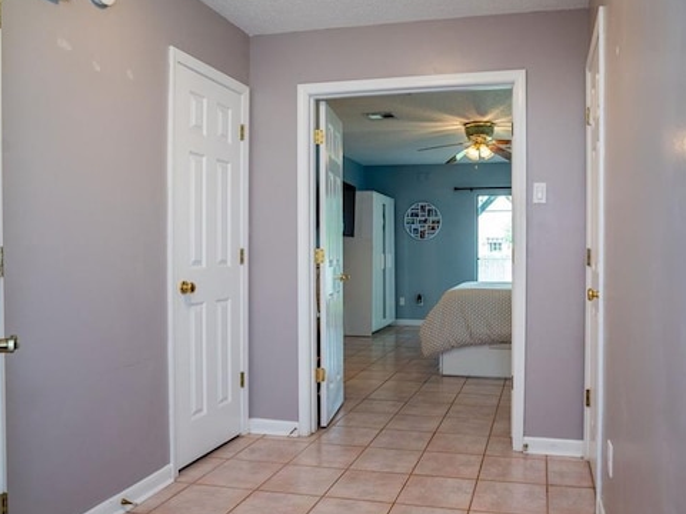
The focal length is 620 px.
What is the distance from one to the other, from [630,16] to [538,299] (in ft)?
6.03

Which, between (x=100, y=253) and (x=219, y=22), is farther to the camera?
(x=219, y=22)

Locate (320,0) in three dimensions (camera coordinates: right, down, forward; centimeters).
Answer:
(-11, -130, 318)

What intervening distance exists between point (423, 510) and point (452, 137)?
5.00 m

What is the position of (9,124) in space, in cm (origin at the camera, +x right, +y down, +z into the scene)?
(-107, -43, 207)

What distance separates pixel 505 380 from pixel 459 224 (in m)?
3.96

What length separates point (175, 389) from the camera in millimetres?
2965

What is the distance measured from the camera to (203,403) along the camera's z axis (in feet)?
10.6

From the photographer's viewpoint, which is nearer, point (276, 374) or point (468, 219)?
point (276, 374)

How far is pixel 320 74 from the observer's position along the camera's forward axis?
11.9 ft

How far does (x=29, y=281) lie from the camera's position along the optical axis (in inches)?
84.5

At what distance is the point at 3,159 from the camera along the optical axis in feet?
6.73

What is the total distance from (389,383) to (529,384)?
189cm

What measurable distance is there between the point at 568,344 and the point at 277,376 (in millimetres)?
1652

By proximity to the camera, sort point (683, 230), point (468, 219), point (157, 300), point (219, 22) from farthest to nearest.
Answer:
point (468, 219)
point (219, 22)
point (157, 300)
point (683, 230)

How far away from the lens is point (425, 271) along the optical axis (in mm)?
8856

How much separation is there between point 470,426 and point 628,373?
2.18 m

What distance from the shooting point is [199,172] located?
319 cm

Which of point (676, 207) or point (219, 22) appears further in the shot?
point (219, 22)

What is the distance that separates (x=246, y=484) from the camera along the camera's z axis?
2.90 meters

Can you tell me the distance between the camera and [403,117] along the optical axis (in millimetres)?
5813

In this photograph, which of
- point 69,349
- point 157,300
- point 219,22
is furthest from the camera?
point 219,22

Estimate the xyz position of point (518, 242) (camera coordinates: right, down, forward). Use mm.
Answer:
(939, -80, 3299)
